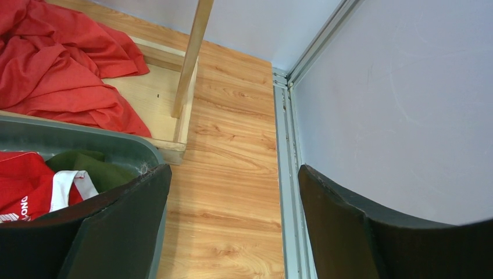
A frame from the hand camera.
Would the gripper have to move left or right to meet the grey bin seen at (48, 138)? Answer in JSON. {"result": "left"}
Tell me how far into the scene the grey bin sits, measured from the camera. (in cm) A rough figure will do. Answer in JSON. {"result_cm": 36}
